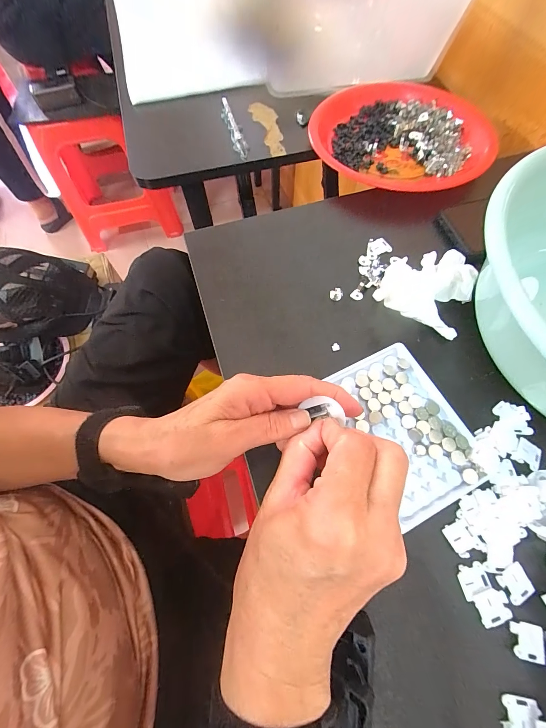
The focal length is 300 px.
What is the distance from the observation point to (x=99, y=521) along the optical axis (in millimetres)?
281

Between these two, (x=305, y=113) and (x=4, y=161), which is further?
(x=4, y=161)

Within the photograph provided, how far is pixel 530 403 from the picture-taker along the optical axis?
0.257 m

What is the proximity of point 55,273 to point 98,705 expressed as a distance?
2.012 feet

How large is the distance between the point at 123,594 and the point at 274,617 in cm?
19.9

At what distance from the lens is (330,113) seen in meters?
0.418

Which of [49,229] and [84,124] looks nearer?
[84,124]

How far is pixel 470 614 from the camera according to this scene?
0.677 ft

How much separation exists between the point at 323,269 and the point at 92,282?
502mm

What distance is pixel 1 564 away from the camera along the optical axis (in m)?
0.192

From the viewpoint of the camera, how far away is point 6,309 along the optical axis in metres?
0.494

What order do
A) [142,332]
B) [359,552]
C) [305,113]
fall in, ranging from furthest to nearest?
[305,113], [142,332], [359,552]

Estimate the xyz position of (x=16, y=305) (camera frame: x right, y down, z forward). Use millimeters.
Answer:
(-429, -98, 499)

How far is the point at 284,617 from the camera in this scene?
0.434ft

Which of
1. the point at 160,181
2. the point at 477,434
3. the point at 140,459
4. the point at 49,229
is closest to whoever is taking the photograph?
the point at 140,459

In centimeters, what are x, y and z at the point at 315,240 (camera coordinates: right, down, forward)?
(5.0, -14.2, 34.6)

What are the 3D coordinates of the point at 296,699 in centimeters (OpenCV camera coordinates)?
(1.0, 14.8, 13.2)

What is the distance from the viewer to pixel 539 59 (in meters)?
0.416

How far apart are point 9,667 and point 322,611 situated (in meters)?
0.183

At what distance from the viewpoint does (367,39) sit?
1.907 ft

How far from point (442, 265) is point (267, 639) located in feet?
1.087

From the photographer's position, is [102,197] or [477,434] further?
[102,197]

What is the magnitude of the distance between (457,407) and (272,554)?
213 millimetres
